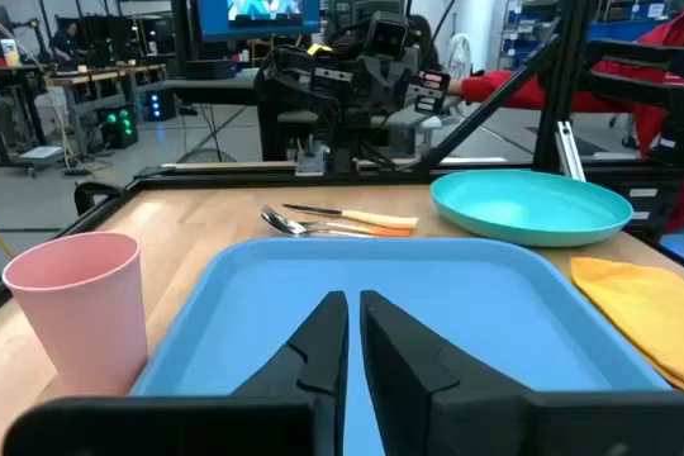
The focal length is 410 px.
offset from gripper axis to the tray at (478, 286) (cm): right: 16.0; down: 14.0
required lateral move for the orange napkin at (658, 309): right
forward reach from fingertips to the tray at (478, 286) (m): 0.280
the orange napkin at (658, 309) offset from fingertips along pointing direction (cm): 22.2
